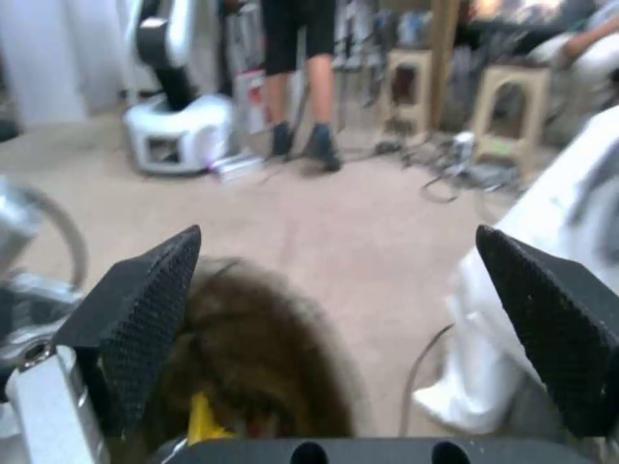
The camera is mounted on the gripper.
**Relative to the camera, is the surface at (528, 170) nearer than the surface at (92, 266)? Answer yes or no.**
no

**Give me the range from the camera to the surface at (423, 333). Answer in cm.**
roughly 85.1 cm

**What's the distance between the surface at (528, 170) and the surface at (226, 157) in cm?**
roughly 150.8 cm

**How far is the surface at (226, 157) from where the picture was taken in cm?**
roughly 160.0 cm

**how far is the surface at (423, 333) from the surface at (164, 110) in real life
Answer in cm.**
roughly 137.3 cm

